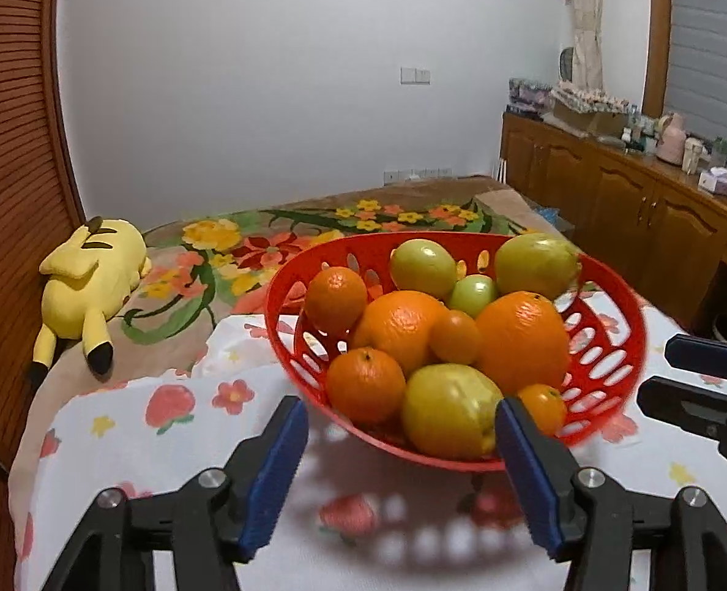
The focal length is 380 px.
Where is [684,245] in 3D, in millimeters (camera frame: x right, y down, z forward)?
(1170, -197, 1000)

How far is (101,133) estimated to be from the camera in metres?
1.498

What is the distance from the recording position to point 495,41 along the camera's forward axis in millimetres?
1710

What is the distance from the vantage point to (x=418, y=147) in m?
2.032

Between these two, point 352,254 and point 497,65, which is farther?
point 497,65

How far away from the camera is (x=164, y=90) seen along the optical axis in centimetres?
149.7

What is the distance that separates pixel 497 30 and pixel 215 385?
2.280 meters

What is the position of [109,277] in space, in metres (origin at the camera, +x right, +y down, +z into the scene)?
(-0.600, -0.044, 0.735)

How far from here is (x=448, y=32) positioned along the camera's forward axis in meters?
1.646

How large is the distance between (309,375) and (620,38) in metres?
2.259

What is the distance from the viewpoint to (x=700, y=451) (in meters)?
0.197

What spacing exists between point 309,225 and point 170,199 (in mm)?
1156

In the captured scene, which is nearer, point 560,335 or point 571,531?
point 571,531

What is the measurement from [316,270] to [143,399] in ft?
0.637

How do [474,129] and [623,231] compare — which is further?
[474,129]

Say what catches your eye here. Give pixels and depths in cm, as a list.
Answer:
- yellow-green fruit (450, 420): 18.0 cm
- red perforated basket (345, 241): 30.1 cm
- small mandarin (541, 407): 18.4 cm
- wooden cabinet (652, 199): 111.7 cm
- yellow plush toy (82, 279): 65.5 cm

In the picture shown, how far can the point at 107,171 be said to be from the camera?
162.3cm

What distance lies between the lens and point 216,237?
1.130 metres
